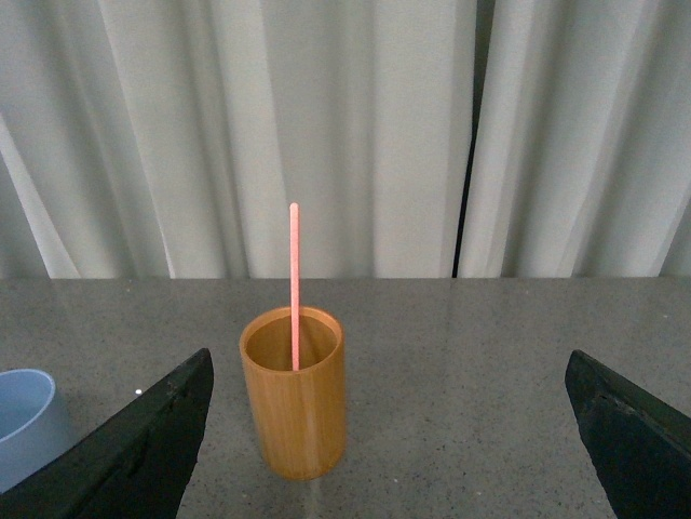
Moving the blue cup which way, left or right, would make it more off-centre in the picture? Left
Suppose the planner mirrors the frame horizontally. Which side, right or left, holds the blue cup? Right
